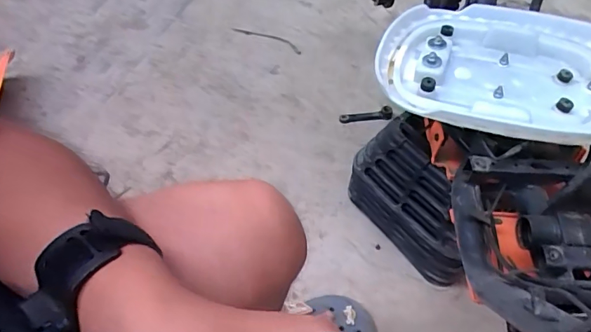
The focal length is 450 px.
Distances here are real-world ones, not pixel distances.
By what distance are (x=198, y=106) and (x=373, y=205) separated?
0.434 metres

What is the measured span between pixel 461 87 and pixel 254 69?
55.3 centimetres

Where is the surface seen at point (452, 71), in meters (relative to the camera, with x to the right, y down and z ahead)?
(0.228, -0.137, 0.617)

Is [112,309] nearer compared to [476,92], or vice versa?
[112,309]

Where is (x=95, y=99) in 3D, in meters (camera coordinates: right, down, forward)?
(-0.410, -0.141, 0.970)

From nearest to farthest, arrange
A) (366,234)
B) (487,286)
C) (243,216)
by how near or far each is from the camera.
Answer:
1. (243,216)
2. (487,286)
3. (366,234)

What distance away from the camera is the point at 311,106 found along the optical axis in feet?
3.326

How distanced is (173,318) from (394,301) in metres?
0.609

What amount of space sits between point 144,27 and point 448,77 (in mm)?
775

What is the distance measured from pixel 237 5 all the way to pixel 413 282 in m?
0.823

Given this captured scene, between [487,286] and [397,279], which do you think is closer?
[487,286]

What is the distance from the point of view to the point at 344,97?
40.96 inches

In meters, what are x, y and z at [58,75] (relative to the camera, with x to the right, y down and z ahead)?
(-0.505, -0.198, 1.016)

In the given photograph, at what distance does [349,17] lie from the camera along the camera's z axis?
3.849 ft

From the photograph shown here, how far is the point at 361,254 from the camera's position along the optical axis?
31.43 inches

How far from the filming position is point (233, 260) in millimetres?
300

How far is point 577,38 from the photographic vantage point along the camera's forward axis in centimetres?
63.0

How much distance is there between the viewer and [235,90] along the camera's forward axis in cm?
99.9

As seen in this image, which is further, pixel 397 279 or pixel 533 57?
pixel 397 279

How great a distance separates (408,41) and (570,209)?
33.4 cm

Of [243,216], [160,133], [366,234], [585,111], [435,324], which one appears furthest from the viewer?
[160,133]

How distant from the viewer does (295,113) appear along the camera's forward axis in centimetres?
98.5

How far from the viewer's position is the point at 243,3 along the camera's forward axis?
1.167 m
